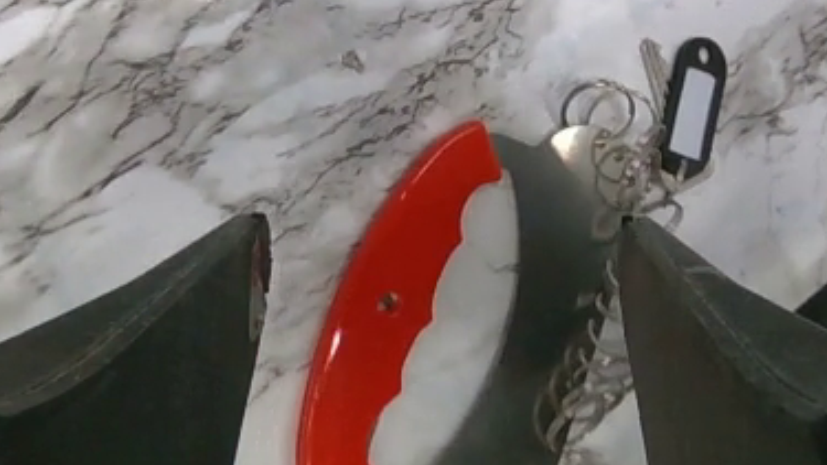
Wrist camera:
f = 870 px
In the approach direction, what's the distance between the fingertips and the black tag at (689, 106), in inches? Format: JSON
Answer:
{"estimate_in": 4.5}
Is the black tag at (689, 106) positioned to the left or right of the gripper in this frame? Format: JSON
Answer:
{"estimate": "right"}
